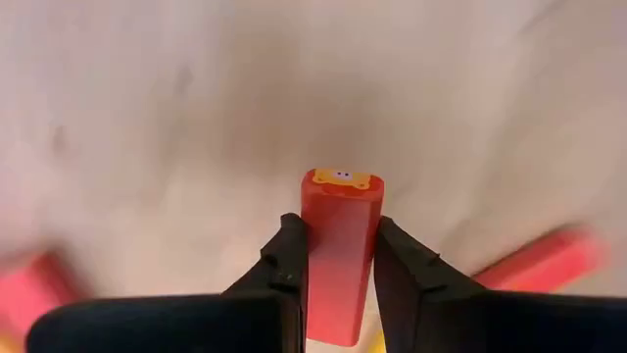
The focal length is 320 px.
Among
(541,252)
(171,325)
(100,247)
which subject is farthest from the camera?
(541,252)

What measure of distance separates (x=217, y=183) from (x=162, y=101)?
0.038 metres

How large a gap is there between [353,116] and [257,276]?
0.084 meters

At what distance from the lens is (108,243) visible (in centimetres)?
13.8

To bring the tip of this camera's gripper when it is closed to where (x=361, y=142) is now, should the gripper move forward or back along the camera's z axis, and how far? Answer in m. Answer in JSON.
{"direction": "forward", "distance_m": 0.026}

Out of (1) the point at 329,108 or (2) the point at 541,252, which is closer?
(1) the point at 329,108

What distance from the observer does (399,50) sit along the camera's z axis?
0.407ft

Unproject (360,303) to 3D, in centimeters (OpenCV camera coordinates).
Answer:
(1.5, 4.2, 10.8)

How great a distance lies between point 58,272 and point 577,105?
238 mm

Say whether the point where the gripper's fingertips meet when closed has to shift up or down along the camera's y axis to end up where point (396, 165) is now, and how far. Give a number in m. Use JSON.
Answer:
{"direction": "up", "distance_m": 0.025}

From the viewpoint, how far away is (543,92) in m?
0.138

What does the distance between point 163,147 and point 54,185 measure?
4.7cm

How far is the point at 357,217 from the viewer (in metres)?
0.095

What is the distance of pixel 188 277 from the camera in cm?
14.9

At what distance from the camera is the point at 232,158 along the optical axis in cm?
13.1

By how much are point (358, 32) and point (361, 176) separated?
0.057 meters

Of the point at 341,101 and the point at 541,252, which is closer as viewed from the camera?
the point at 341,101

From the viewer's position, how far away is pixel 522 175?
6.00 inches

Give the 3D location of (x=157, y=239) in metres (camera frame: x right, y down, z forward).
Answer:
(-0.070, 0.027, 0.140)

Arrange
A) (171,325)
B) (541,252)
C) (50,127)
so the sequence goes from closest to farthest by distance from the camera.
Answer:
1. (171,325)
2. (50,127)
3. (541,252)

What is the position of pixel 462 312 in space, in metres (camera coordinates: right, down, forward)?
(0.024, 0.022, 0.051)

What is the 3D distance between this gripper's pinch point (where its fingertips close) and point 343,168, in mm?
38

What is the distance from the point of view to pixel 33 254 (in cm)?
13.0

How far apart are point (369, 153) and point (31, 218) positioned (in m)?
0.143

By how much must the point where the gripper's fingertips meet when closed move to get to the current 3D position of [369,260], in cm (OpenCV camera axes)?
(0.7, 0.6, -0.9)

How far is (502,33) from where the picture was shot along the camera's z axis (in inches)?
4.99

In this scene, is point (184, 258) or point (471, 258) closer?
point (184, 258)
